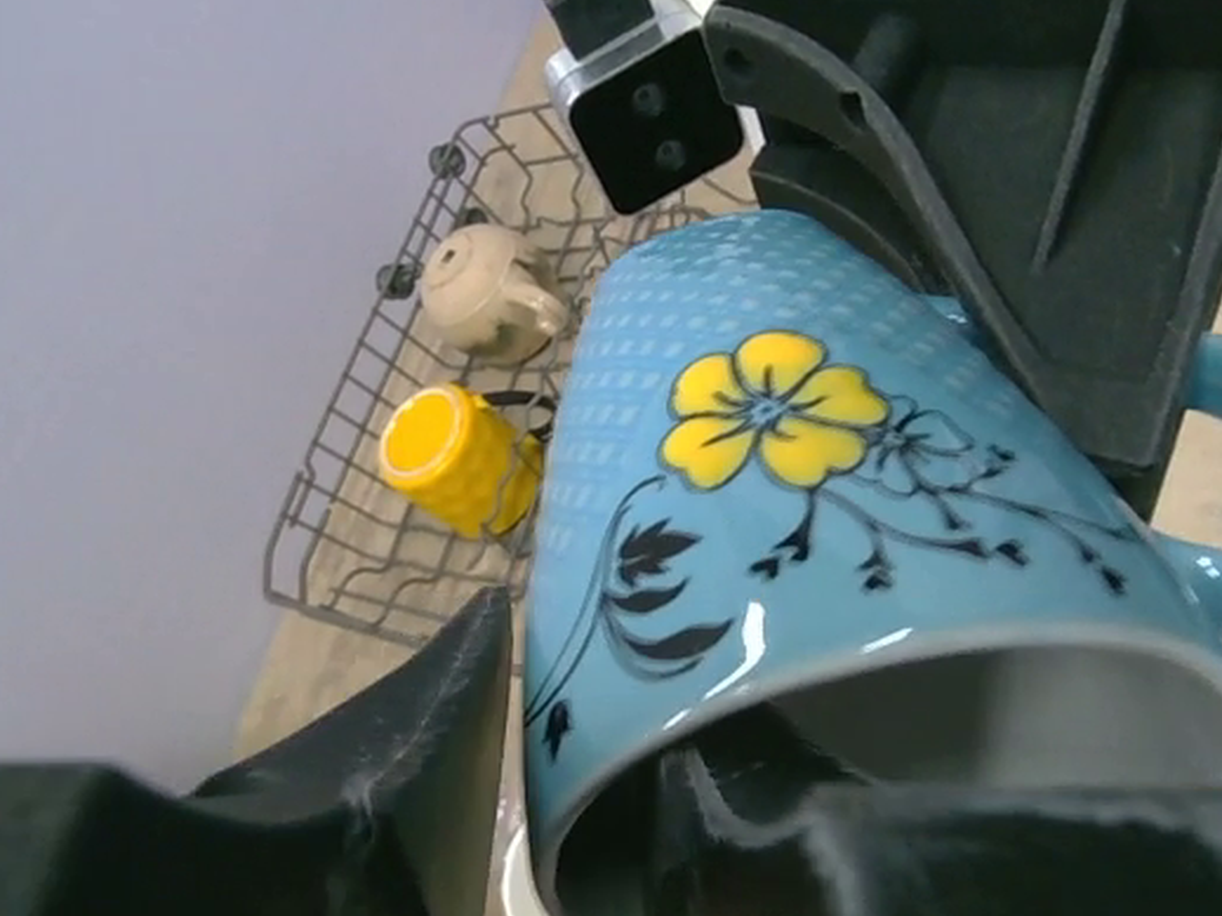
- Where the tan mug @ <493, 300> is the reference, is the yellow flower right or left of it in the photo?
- Right.
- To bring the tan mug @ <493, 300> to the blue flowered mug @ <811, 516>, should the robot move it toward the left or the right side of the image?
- Right.
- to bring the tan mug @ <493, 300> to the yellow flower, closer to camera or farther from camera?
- Closer.
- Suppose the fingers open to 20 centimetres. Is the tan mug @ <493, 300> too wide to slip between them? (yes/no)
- No.
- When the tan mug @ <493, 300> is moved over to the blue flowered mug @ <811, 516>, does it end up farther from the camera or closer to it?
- Closer.
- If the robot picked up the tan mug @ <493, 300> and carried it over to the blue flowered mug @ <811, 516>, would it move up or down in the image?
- Down.
